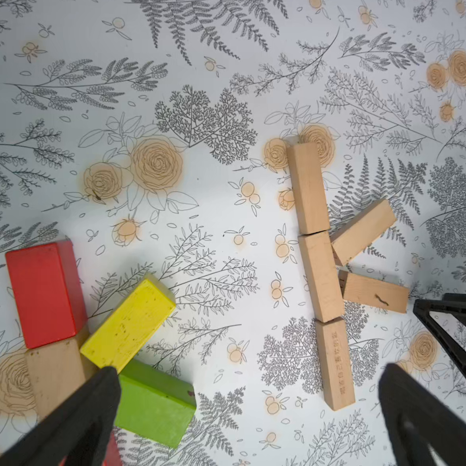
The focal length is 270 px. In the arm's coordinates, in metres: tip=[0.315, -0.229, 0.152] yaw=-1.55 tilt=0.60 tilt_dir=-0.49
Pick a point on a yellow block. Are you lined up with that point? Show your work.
Yellow block: pixel (112, 345)
Spot straight below the gripper: (194, 298)
Gap right in the image ≈ -0.056 m
Gap up in the image ≈ -0.020 m
Image right, in the arm's axes = (cos(yaw), sin(yaw)) = (cos(-1.55), sin(-1.55)) = (0.021, -1.000)
Image up, in the arm's axes = (-sin(yaw), cos(yaw)) = (1.000, 0.021)
Move = gap right × image right + gap up × image up = -0.056 × (0.021, -1.000) + (-0.020) × (1.000, 0.021) = (-0.021, 0.056) m
Target = tip + move = (0.315, -0.229) + (-0.021, 0.056) = (0.294, -0.173) m
Distance to move = √((-0.021)² + 0.056²) = 0.060 m
Lined up (within 0.02 m)? 0.060 ≥ 0.02, so no
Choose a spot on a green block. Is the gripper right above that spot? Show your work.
Green block: pixel (158, 403)
Spot straight below the gripper: (194, 298)
Gap right in the image ≈ -0.027 m
Gap up in the image ≈ -0.060 m
Image right, in the arm's axes = (cos(yaw), sin(yaw)) = (cos(-1.55), sin(-1.55)) = (0.021, -1.000)
Image up, in the arm's axes = (-sin(yaw), cos(yaw)) = (1.000, 0.021)
Move = gap right × image right + gap up × image up = -0.027 × (0.021, -1.000) + (-0.060) × (1.000, 0.021) = (-0.061, 0.026) m
Target = tip + move = (0.315, -0.229) + (-0.061, 0.026) = (0.254, -0.203) m
Distance to move = √((-0.061)² + 0.026²) = 0.066 m
Lined up (within 0.02 m)? 0.066 ≥ 0.02, so no
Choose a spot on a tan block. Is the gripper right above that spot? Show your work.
Tan block: pixel (359, 233)
Spot straight below the gripper: (194, 298)
Gap right in the image ≈ 0.152 m
Gap up in the image ≈ 0.051 m
Image right, in the arm's axes = (cos(yaw), sin(yaw)) = (cos(-1.55), sin(-1.55)) = (0.021, -1.000)
Image up, in the arm's axes = (-sin(yaw), cos(yaw)) = (1.000, 0.021)
Move = gap right × image right + gap up × image up = 0.152 × (0.021, -1.000) + 0.051 × (1.000, 0.021) = (0.054, -0.151) m
Target = tip + move = (0.315, -0.229) + (0.054, -0.151) = (0.369, -0.380) m
Distance to move = √(0.054² + (-0.151)²) = 0.160 m
Lined up (within 0.02 m)? 0.160 ≥ 0.02, so no
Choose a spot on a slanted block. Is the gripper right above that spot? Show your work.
Slanted block: pixel (41, 266)
Spot straight below the gripper: (194, 298)
Gap right in the image ≈ -0.098 m
Gap up in the image ≈ 0.030 m
Image right, in the arm's axes = (cos(yaw), sin(yaw)) = (cos(-1.55), sin(-1.55)) = (0.021, -1.000)
Image up, in the arm's axes = (-sin(yaw), cos(yaw)) = (1.000, 0.021)
Move = gap right × image right + gap up × image up = -0.098 × (0.021, -1.000) + 0.030 × (1.000, 0.021) = (0.028, 0.099) m
Target = tip + move = (0.315, -0.229) + (0.028, 0.099) = (0.343, -0.130) m
Distance to move = √(0.028² + 0.099²) = 0.103 m
Lined up (within 0.02 m)? 0.103 ≥ 0.02, so no
